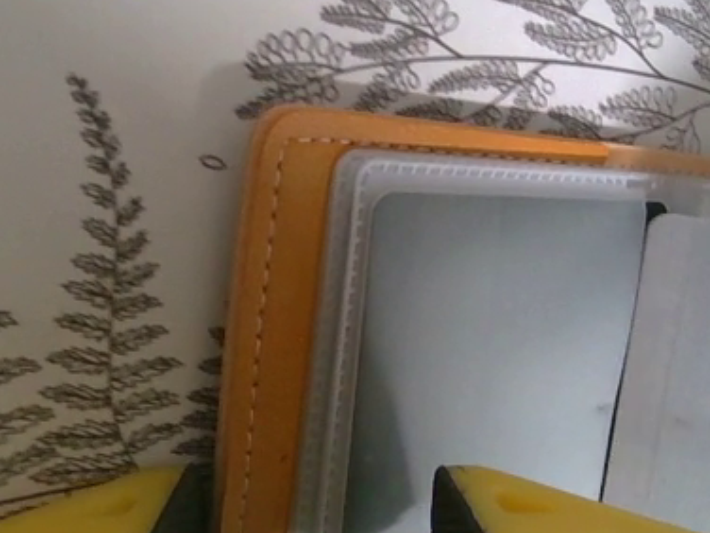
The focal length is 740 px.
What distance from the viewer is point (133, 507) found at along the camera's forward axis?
7.8cm

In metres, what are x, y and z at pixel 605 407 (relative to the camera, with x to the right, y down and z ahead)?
(0.039, 0.022, 0.118)

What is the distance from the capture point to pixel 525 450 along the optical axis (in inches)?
4.42

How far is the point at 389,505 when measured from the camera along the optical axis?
0.335 feet

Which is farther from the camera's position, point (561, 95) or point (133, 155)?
point (561, 95)

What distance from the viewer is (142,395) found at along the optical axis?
0.292ft

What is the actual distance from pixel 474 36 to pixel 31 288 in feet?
0.22

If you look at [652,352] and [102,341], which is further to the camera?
[652,352]

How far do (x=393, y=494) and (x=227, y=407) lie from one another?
28 millimetres

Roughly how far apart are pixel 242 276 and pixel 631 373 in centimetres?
6.5

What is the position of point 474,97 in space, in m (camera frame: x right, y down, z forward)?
(0.017, -0.024, 0.105)

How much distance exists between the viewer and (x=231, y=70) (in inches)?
3.36

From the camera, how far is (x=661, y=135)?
12.7 cm

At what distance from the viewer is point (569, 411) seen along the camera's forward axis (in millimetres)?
114

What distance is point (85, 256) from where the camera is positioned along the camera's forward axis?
0.08 metres

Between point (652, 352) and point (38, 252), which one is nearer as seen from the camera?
point (38, 252)

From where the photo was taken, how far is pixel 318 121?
0.09m

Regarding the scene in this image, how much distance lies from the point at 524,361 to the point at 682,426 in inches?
1.11

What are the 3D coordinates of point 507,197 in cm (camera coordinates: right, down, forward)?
(2.0, -0.9, 10.0)

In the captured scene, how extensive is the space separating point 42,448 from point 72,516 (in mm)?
12

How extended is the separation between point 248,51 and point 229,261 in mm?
26
